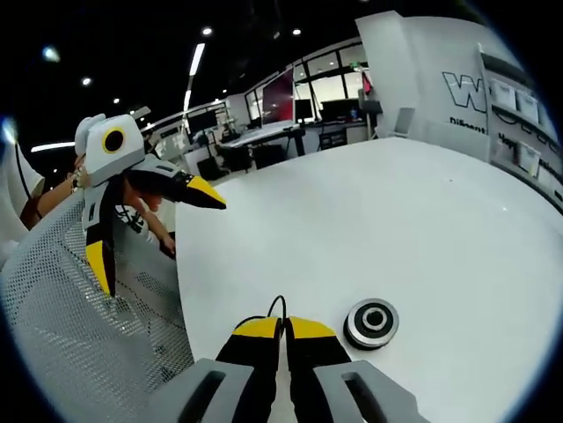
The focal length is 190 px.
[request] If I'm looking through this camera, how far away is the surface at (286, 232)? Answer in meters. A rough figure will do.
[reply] 0.26 m.
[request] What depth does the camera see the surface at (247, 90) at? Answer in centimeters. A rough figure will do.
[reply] 410 cm.
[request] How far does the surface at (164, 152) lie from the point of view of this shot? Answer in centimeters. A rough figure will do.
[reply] 375 cm.
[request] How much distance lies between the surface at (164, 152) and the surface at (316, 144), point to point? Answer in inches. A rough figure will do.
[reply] 157 in.
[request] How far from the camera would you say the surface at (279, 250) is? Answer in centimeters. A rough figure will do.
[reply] 23 cm.
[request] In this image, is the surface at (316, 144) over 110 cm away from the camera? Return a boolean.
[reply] True
